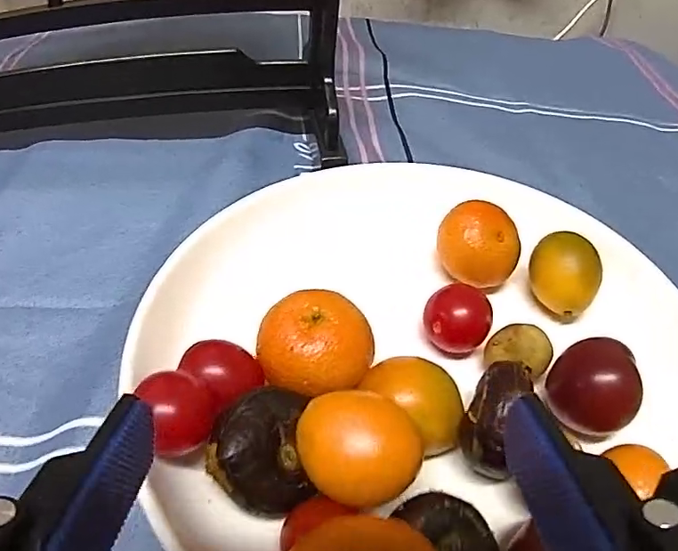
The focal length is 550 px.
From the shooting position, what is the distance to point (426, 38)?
0.517 m

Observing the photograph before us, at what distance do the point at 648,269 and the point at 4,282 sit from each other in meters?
0.337

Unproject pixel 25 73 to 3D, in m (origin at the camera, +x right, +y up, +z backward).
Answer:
(-0.207, 0.133, -0.301)

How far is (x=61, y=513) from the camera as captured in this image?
0.238 feet

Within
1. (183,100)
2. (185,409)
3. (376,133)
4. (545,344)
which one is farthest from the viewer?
(376,133)

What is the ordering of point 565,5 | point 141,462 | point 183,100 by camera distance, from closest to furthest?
point 141,462, point 183,100, point 565,5

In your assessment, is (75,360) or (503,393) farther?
(75,360)

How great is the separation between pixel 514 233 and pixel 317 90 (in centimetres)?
15.4

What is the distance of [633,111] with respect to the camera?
453mm

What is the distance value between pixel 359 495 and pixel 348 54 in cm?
41.1

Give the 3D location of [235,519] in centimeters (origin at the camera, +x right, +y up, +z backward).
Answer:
(-3.5, -8.4, -17.3)

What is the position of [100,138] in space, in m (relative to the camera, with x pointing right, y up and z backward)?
(-0.168, 0.096, -0.350)

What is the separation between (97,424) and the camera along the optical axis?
7.44 inches

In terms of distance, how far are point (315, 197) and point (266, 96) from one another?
0.355 ft

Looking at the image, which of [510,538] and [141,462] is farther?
[510,538]

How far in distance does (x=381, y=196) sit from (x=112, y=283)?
0.482 feet

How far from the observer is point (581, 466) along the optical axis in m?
0.086

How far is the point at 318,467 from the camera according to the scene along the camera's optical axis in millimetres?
152

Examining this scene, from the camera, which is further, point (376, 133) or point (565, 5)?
point (565, 5)

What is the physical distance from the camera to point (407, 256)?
0.278 meters

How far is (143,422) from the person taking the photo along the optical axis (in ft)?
0.351

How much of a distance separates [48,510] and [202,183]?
27.3cm

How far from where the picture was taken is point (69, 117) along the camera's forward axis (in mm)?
324
